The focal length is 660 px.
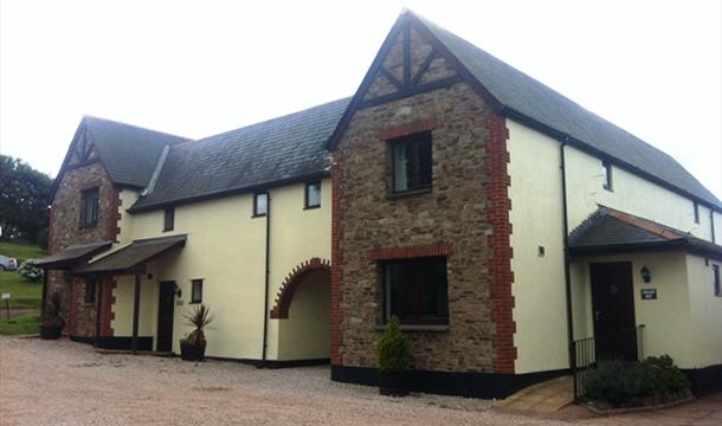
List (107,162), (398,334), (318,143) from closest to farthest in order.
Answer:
(398,334) → (318,143) → (107,162)

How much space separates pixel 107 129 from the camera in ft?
93.4

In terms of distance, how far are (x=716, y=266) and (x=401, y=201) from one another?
813 centimetres

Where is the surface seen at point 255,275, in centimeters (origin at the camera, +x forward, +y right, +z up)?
(2089, -334, -196)

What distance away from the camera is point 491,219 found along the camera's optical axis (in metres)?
14.0

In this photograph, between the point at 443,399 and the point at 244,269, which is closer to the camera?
the point at 443,399

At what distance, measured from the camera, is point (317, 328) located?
20984 mm

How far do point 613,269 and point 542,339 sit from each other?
2896 mm

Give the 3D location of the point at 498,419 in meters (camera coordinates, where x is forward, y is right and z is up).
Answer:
(11.23, 2.34, -3.50)

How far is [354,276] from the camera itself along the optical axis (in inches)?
644

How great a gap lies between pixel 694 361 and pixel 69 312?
22.5m

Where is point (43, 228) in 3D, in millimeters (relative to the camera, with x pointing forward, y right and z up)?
(66062, -31681, -1593)

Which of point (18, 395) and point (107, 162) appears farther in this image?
point (107, 162)

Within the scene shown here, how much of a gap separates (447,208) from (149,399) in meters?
7.30

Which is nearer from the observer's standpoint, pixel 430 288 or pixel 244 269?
pixel 430 288

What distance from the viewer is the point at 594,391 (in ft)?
41.1

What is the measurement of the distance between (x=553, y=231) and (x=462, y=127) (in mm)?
3368

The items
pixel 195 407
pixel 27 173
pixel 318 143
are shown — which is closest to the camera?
pixel 195 407

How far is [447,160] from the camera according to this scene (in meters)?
14.9

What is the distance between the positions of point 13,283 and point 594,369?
37.8 m

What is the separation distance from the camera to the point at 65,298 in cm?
2692

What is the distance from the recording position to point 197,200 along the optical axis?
76.3 feet

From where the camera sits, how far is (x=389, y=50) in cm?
1644
